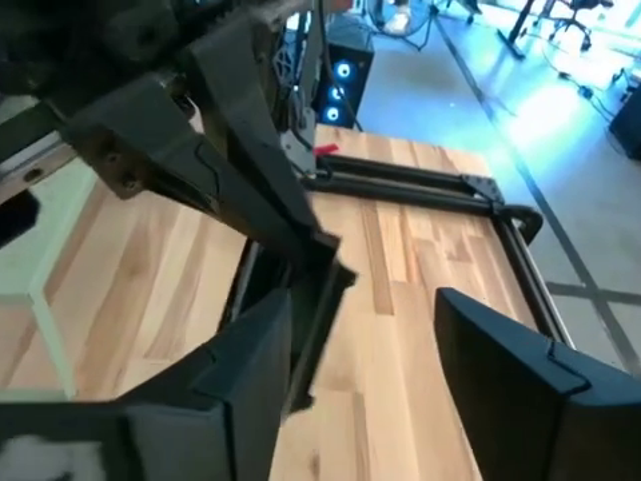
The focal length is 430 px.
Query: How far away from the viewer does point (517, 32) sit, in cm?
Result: 433cm.
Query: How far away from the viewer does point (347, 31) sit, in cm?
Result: 216cm.
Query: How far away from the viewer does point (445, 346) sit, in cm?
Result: 10cm.
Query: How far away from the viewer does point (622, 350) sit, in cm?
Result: 167cm.
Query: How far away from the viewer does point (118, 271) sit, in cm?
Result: 46cm.
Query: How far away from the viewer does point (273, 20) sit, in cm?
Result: 16cm.
